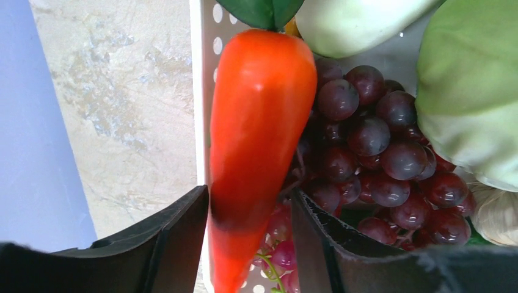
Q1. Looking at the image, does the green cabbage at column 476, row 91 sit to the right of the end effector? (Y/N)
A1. Y.

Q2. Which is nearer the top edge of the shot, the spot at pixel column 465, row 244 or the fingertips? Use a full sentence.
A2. The fingertips are closer to the top edge than the spot at pixel column 465, row 244.

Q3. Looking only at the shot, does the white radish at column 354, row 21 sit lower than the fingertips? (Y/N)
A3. N.

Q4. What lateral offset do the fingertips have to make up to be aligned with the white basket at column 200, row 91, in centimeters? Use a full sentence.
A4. The horizontal offset in the image from the tool tip to the white basket at column 200, row 91 is 2.3 centimeters to the left.

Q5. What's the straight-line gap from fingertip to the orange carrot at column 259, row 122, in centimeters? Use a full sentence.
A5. The distance from the fingertips to the orange carrot at column 259, row 122 is 6.1 centimeters.

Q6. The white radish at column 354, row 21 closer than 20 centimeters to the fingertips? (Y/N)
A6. Y.

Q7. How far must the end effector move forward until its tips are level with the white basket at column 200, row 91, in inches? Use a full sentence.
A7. For the fingertips to be even with the white basket at column 200, row 91, the arm must advance 1.0 inches.

